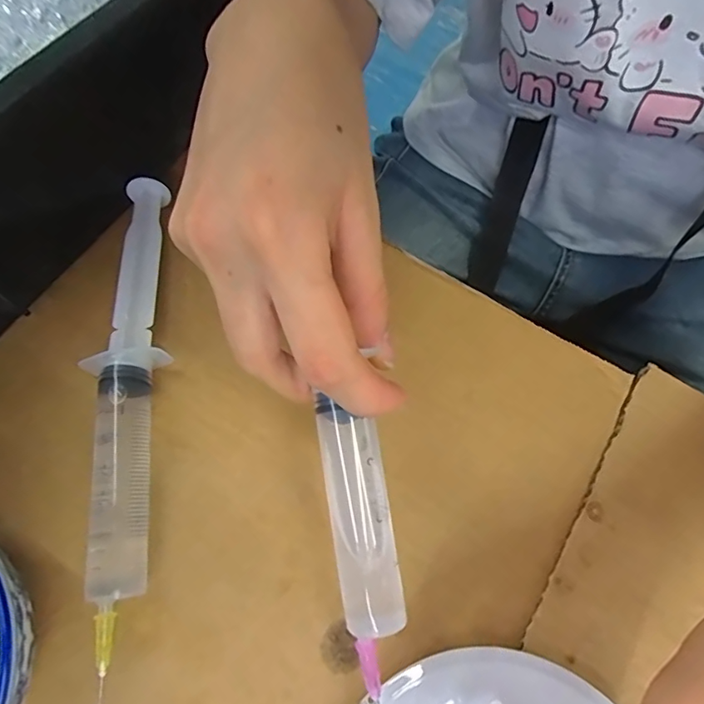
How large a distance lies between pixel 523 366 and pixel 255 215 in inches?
6.30

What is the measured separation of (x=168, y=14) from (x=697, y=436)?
0.966 ft

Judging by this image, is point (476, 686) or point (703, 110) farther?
point (703, 110)

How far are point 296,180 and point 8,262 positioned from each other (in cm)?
14.9

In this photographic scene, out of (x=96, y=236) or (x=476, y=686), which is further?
(x=96, y=236)

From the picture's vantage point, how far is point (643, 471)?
0.733 ft

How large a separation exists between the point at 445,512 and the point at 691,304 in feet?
1.050

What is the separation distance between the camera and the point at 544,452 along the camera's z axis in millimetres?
225

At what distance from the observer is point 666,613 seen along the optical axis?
0.661ft

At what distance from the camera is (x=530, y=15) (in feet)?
0.841

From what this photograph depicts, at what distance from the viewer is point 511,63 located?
304 millimetres

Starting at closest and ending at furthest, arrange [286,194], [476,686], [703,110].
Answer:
1. [286,194]
2. [476,686]
3. [703,110]

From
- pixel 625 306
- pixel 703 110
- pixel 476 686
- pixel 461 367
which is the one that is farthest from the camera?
pixel 625 306

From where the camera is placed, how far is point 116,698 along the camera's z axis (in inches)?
6.50

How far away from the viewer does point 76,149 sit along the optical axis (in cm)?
19.6

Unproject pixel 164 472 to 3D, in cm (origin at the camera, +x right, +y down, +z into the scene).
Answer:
(-7.8, 5.0, 19.7)

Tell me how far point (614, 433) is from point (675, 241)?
0.260 metres

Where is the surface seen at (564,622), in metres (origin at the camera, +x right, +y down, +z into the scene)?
(0.082, 0.106, 0.194)

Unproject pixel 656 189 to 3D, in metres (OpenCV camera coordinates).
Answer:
(0.218, -0.117, 0.367)

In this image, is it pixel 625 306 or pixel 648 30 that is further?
pixel 625 306

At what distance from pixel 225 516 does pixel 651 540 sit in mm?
178

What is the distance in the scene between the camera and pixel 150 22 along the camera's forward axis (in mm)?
186

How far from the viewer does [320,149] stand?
0.138 m
